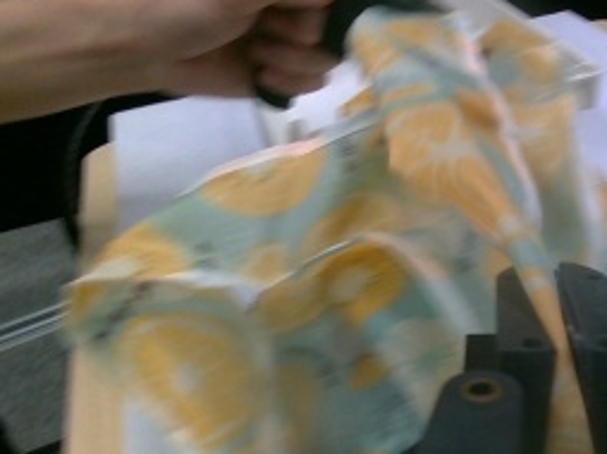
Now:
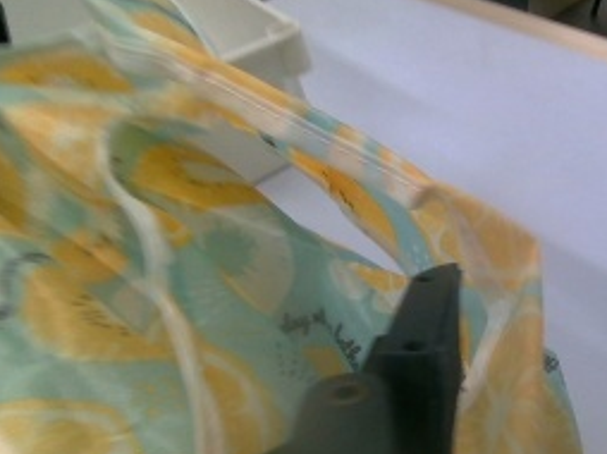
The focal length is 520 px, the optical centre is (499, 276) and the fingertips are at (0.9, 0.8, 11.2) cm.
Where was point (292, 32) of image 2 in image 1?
[595, 73]
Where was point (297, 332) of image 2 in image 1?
out of view
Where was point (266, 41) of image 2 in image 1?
[576, 78]
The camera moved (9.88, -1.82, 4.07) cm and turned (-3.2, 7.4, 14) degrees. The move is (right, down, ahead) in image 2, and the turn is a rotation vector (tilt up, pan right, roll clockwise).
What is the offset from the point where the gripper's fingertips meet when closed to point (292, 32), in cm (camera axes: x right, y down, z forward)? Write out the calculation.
In image 1: (595, 73)
Lens distortion: small
Corrected for the turn = (595, 73) rotated by (3.2, -7.4, -14) degrees = (473, 32)
Shift in x = 473 - 292 = 181 px
Pixels from centre = 473 - 499 = -26 px
Depth = (focal length · move right - pixels from centre · move ahead) / shift = (520 · 9.88 - (-26) · 4.07) / 181 = (5137.6 - (-105.82)) / 181 = 5243.42 / 181 = 29.0 cm
Right of the camera = (x - centre x) · depth / focal length = (292 - 499) · 29.0 / 520 = -11.5 cm
Down from the camera = (y - centre y) · depth / focal length = (32 - 276) · 29.0 / 520 = -13.6 cm
From the fingertips = (right, down, depth) - fingertips = (-11.5, -13.6, 29.0) - (0.9, 0.8, 11.2) = (-12.4, -14.4, 17.8) cm
Between the fingers? no
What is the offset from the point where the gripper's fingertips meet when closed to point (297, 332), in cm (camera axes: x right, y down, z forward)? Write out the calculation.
In image 1: out of view, so can't triangulate
Depth by eye ≈ 14.1 cm
Right of the camera = (x - centre x) · depth / focal length = (297 - 499) · 14.1 / 520 = -5.5 cm
Down from the camera = (y - centre y) · depth / focal length = (332 - 276) · 14.1 / 520 = 1.5 cm
From the fingertips = (right, down, depth) - fingertips = (-5.5, 1.5, 14.1) - (0.9, 0.8, 11.2) = (-6.4, 0.7, 2.9) cm
Between the fingers? no
